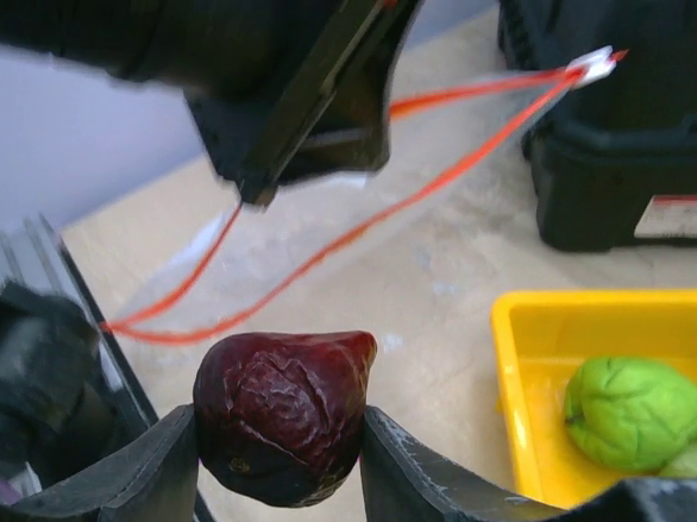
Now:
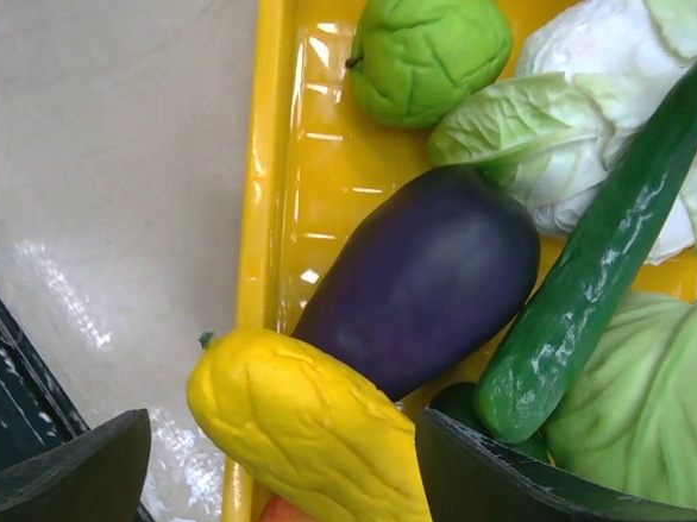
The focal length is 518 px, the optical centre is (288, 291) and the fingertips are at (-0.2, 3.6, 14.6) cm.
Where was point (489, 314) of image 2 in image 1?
out of view
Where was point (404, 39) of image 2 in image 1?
[625, 406]
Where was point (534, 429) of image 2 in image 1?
out of view
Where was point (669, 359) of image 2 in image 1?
out of view
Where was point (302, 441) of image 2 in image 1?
out of view
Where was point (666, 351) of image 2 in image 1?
out of view
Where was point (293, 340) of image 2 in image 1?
out of view
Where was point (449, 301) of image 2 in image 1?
out of view
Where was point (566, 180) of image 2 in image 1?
out of view
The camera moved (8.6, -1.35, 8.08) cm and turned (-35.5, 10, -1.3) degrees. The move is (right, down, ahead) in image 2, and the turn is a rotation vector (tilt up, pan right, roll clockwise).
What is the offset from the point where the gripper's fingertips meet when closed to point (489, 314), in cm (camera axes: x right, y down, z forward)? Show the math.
In image 1: out of view, so can't triangulate
Estimated depth ≈ 19.8 cm
Right of the camera = (x - centre x) * depth / focal length = (489 - 288) * 19.8 / 518 = 7.7 cm
Down from the camera = (y - centre y) * depth / focal length = (314 - 291) * 19.8 / 518 = 0.9 cm
Offset = (right, down, depth) - fingertips = (7.7, 0.9, 19.8) - (-0.2, 3.6, 14.6) = (7.9, -2.7, 5.2) cm
Would the fingertips close on that exact spot? no
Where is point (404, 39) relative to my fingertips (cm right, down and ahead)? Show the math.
In image 1: (625, 406)
Lens distortion: small
With the camera's turn undone = (625, 406) rotated by (35.5, -10, 1.3) degrees = (522, 82)
Shift in x = 522 - 404 = 118 px
Pixels from centre = 522 - 288 = 234 px
Depth = (focal length * move right - pixels from centre * move ahead) / shift = (518 * 8.6 - 234 * 8.08) / 118 = (4454.8 - 1890.72) / 118 = 2564.08 / 118 = 21.7 cm
Right of the camera = (x - centre x) * depth / focal length = (404 - 288) * 21.7 / 518 = 4.9 cm
Down from the camera = (y - centre y) * depth / focal length = (39 - 291) * 21.7 / 518 = -10.6 cm
Offset = (right, down, depth) - fingertips = (4.9, -10.6, 21.7) - (-0.2, 3.6, 14.6) = (5.1, -14.2, 7.1) cm
Would the fingertips close on that exact spot? no
